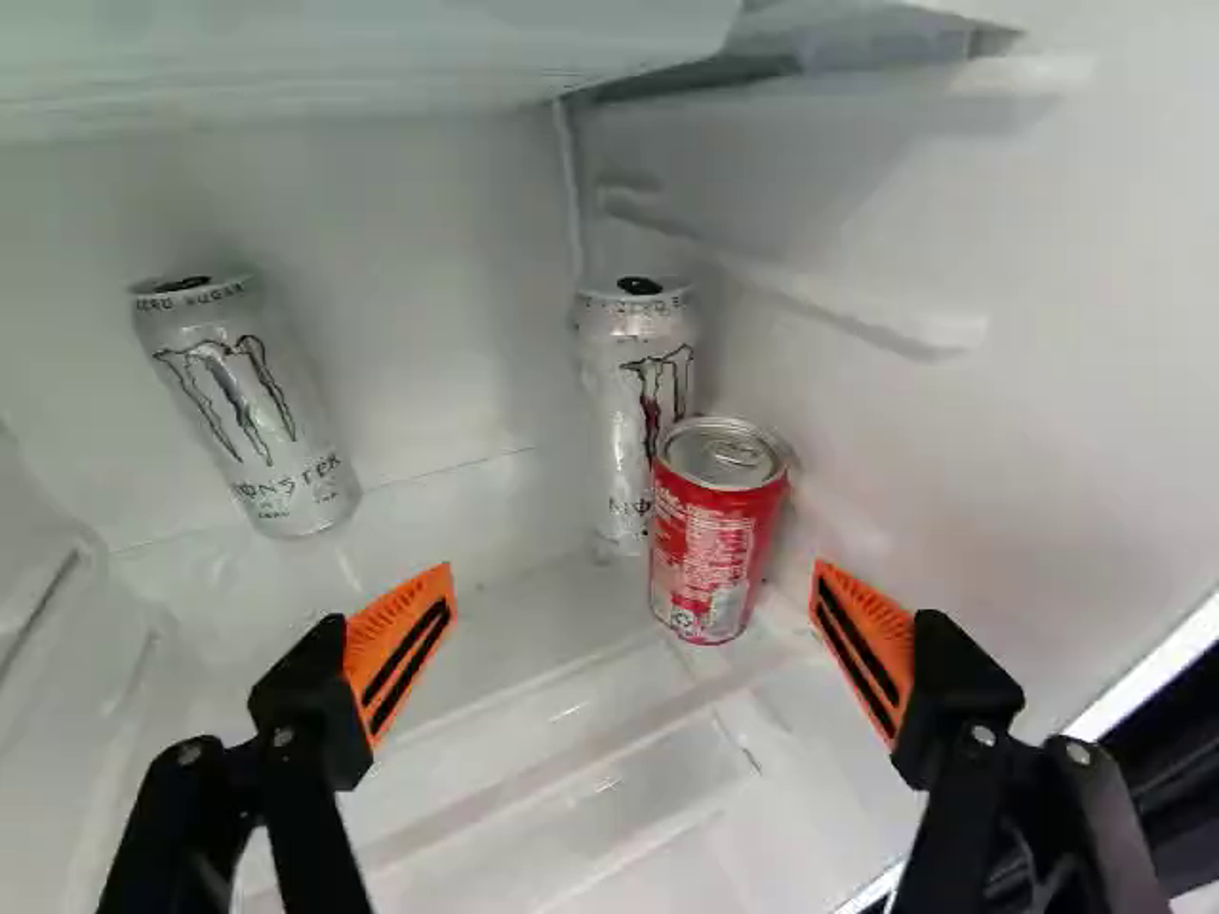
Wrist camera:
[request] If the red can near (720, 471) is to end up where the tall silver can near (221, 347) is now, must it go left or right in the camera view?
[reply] left
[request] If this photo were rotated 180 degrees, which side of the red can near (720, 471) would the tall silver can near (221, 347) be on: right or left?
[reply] right
